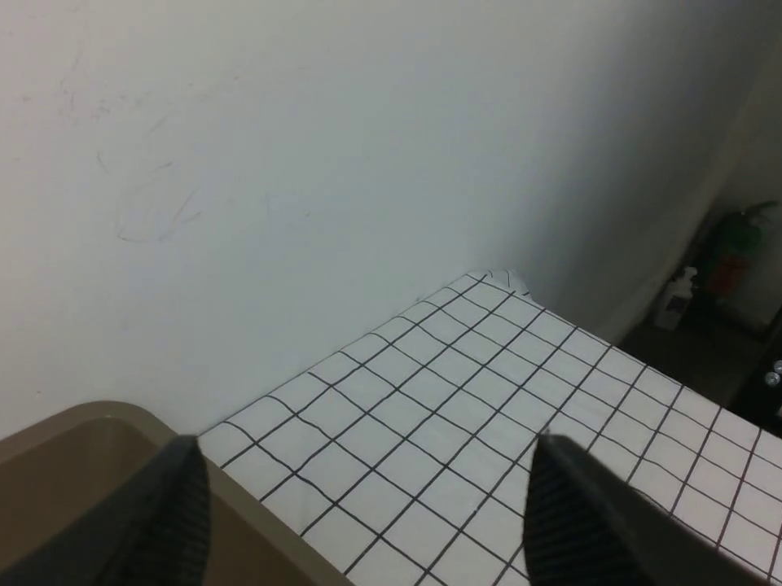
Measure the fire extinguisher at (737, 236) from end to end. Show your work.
Real span ≈ 31.8 cm
Edges: (705, 294), (756, 204)
Span in pixels = √((756 − 705)² + (294 − 204)²) = 103 px
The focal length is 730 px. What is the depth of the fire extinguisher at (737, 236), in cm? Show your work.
Depth = focal length × real span ÷ span in pixels = 730 × 31.8 ÷ 103 = 225.4 cm
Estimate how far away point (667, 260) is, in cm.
204.9
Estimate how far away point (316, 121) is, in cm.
51.1
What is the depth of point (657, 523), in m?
0.087
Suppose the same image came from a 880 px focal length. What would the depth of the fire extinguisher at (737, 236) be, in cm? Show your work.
Depth = focal length × real span ÷ span in pixels = 880 × 31.8 ÷ 103 = 271.7 cm
